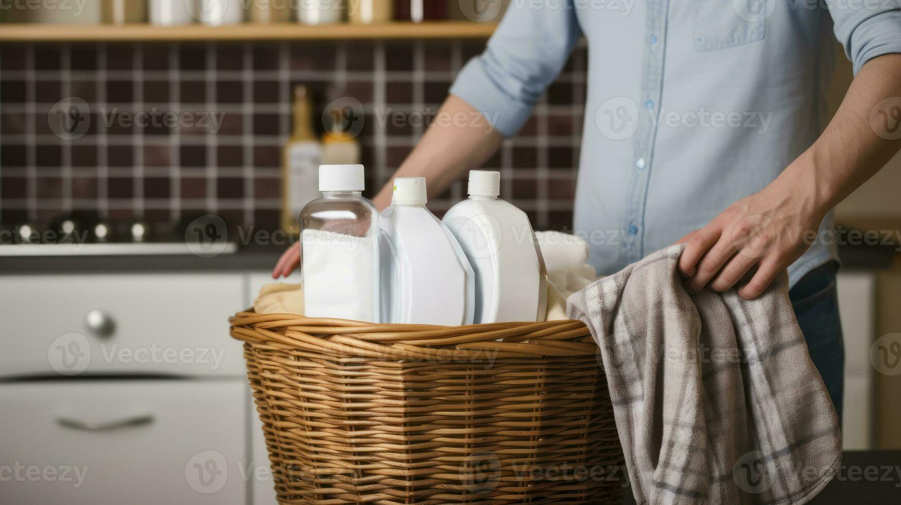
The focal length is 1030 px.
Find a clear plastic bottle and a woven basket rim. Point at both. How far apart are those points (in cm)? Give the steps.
Clear plastic bottle: pixel (340, 248), depth ≈ 113.0 cm
Woven basket rim: pixel (412, 337), depth ≈ 103.6 cm
Gap in the image plane ≈ 12.3 cm
Depth gap = 113.0 - 103.6 = 9.4 cm
Distance = √(gap in the image plane² + depth gap²) = √(12.3² + 9.4²) = 15.5 cm
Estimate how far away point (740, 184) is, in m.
1.434
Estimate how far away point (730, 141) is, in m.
1.420
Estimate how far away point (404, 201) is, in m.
1.137
